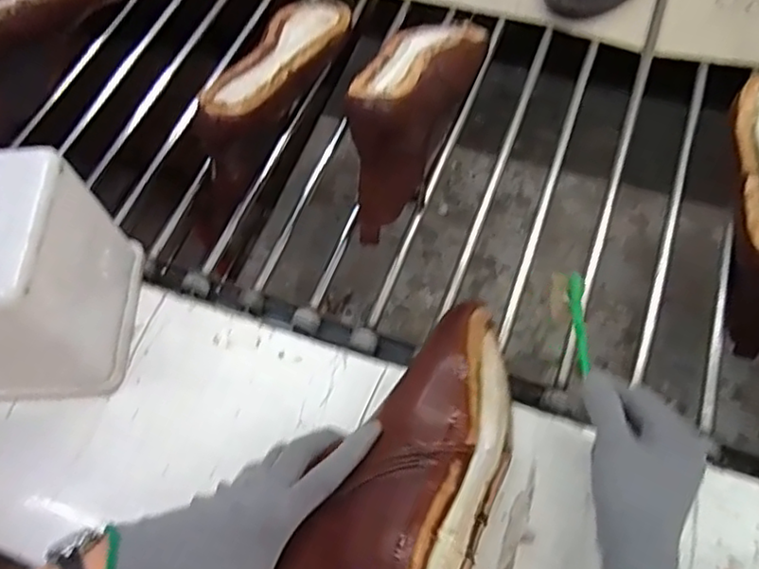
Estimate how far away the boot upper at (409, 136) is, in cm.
64.1
